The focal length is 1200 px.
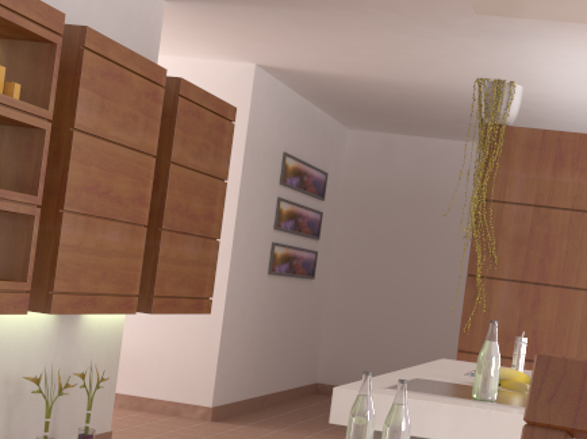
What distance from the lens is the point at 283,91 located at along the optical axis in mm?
9129

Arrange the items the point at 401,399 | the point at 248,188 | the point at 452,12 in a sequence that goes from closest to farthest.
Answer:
the point at 401,399 < the point at 452,12 < the point at 248,188

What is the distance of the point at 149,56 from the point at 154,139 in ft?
3.04

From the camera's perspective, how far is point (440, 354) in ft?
35.8

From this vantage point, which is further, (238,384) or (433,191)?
(433,191)

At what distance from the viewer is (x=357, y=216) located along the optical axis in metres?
11.2

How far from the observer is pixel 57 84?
5.09m

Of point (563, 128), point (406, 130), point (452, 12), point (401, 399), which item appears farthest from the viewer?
point (406, 130)

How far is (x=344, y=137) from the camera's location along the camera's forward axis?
1114 cm

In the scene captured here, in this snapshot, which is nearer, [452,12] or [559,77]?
[452,12]

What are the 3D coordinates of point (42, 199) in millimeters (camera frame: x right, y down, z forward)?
(-1032, -80, 5067)

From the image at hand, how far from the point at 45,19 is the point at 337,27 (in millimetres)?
2432

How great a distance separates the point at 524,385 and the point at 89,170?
2.24m

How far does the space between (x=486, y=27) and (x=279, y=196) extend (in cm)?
335

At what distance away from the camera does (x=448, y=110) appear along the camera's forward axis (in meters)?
9.27

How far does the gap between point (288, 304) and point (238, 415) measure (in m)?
1.38

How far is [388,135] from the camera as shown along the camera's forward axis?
11.2 metres

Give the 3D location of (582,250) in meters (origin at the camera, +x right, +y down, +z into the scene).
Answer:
(1.48, 0.16, 6.06)

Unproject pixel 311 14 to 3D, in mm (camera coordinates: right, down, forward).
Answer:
(103, -1108, 6566)

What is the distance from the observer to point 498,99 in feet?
20.3

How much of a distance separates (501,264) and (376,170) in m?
5.09

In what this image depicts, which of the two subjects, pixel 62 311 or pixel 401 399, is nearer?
pixel 401 399

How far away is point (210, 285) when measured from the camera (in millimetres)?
6883
